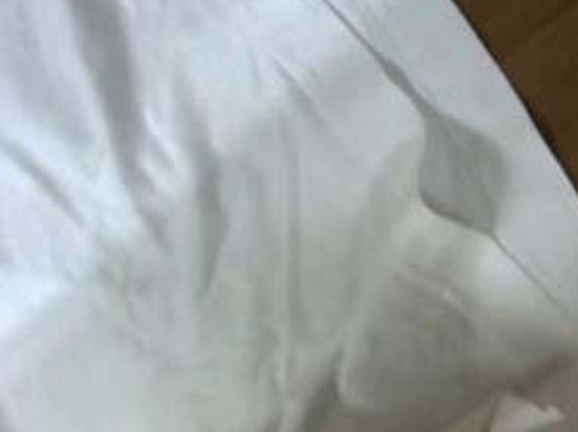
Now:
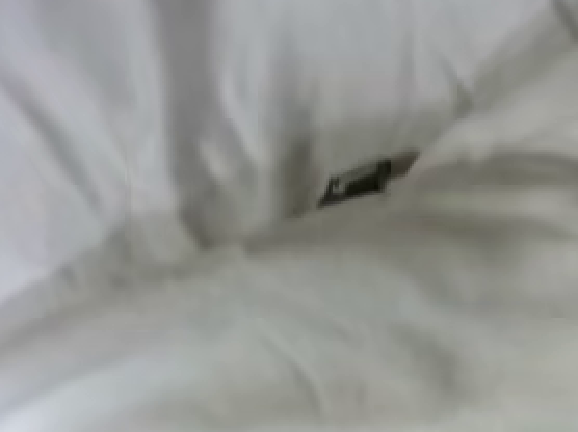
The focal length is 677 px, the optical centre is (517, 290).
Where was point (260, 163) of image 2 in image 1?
[180, 163]
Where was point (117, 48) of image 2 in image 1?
[75, 109]
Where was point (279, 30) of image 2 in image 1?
[173, 70]
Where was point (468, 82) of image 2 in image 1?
[294, 74]
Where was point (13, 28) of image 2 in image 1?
[6, 113]
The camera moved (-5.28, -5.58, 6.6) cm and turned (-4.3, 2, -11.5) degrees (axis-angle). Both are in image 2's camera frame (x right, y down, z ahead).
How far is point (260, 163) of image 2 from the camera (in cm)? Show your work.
In image 1: (180, 163)
Lens distortion: small
With the camera's turn undone = (180, 163) rotated by (4.3, -2, 11.5) degrees = (181, 37)
Parallax in y = 37 − 163 = -126 px
Pixels from centre = 37 − 290 = -253 px
Depth = (focal length × move down − pixels from centre × move ahead) ÷ parallax = (677 × (-5.58) − (-253) × 6.6) ÷ (-126) = (-3777.66 − (-1669.8)) ÷ (-126) = -2107.86 ÷ (-126) = 16.7 cm
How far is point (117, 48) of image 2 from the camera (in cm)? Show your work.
In image 1: (75, 109)
Lens distortion: too large to triangulate
Estimated depth ≈ 16.7 cm
